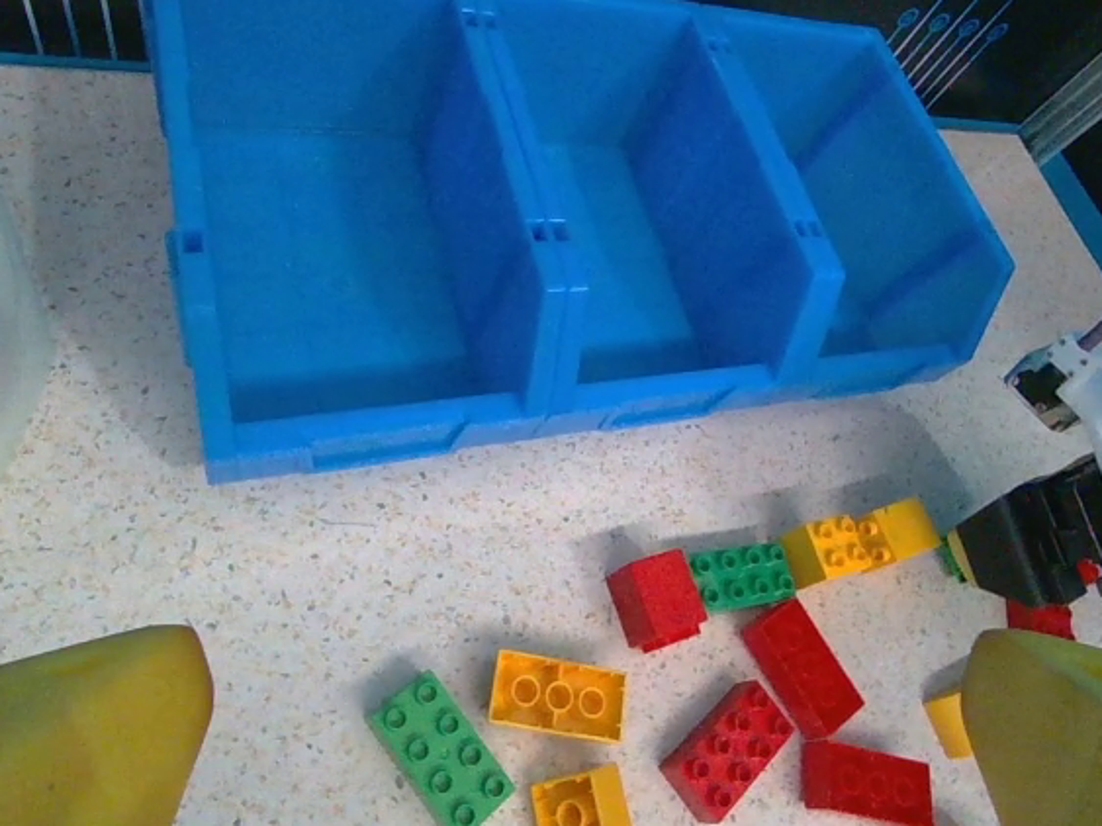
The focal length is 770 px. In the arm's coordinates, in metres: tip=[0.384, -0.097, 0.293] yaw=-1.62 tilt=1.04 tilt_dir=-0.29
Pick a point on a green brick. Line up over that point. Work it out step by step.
Green brick: pixel (425, 733)
Where the gripper would land: (340, 777)
Gap right in the picture ≈ 0.030 m
Gap up in the picture ≈ 0.018 m
Picture right, in the arm's axes = (cos(yaw), sin(yaw)) = (cos(-1.62), sin(-1.62)) = (-0.049, -0.999)
Picture up, in the arm's axes = (-sin(yaw), cos(yaw)) = (0.999, -0.049)
Move = gap right × picture right + gap up × picture up = 0.030 × (-0.049, -0.999) + 0.018 × (0.999, -0.049) = (0.017, -0.031) m
Target = tip + move = (0.384, -0.097) + (0.017, -0.031) = (0.401, -0.128) m
Length of the move = √(0.017² + (-0.031)²) = 0.035 m
Lined up to begin with (within 0.02 m)? 0.035 ≥ 0.02, so no
